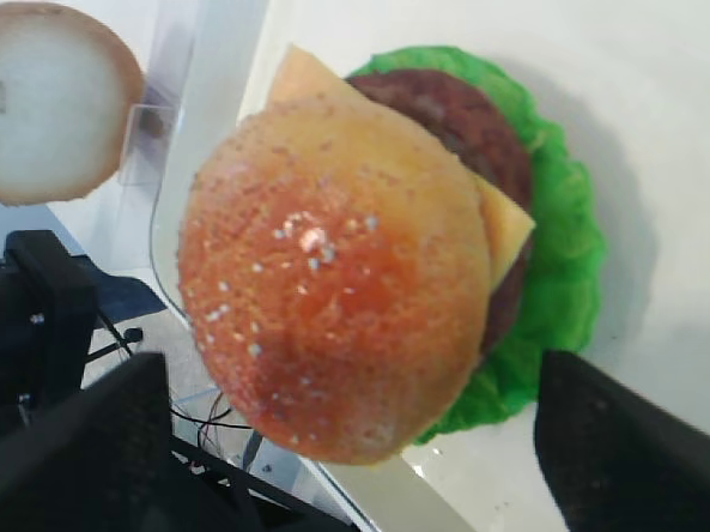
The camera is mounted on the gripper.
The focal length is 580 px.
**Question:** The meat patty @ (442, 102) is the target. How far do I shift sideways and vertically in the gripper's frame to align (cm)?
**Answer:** right 2.2 cm / up 5.4 cm

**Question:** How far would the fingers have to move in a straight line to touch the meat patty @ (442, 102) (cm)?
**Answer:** 7.2 cm

